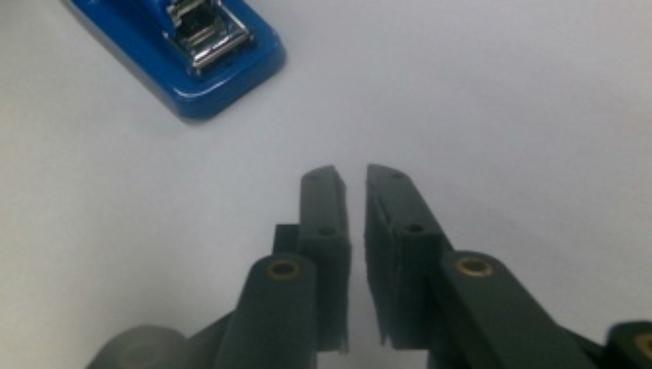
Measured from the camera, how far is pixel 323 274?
0.078 meters

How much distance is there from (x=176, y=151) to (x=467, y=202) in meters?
0.102

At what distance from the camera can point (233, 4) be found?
165mm

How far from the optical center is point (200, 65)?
14.7 cm

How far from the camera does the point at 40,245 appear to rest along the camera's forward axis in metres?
0.137

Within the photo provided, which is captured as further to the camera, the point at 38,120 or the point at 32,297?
the point at 38,120

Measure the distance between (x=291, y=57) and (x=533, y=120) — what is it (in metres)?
0.093

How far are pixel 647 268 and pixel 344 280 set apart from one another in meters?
0.102

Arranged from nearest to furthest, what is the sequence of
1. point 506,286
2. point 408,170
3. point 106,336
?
point 506,286
point 106,336
point 408,170

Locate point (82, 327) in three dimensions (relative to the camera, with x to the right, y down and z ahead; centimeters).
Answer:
(-7.3, 4.3, 12.5)

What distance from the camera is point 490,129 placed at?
150mm

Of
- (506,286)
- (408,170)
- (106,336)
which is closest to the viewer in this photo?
(506,286)

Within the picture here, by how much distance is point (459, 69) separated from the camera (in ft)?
0.535

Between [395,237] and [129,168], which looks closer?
[395,237]

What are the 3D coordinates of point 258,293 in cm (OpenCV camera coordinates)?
(-1.1, 1.7, 6.6)

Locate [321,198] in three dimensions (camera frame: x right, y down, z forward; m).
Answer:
(-0.001, 0.003, 0.090)

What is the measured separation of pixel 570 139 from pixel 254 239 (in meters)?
0.112

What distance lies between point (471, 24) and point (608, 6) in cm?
5.7

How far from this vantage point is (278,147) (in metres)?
0.150

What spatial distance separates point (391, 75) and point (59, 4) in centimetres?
16.0

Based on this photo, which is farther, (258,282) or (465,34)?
(465,34)

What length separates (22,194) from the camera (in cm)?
14.7

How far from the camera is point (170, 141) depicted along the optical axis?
0.154m
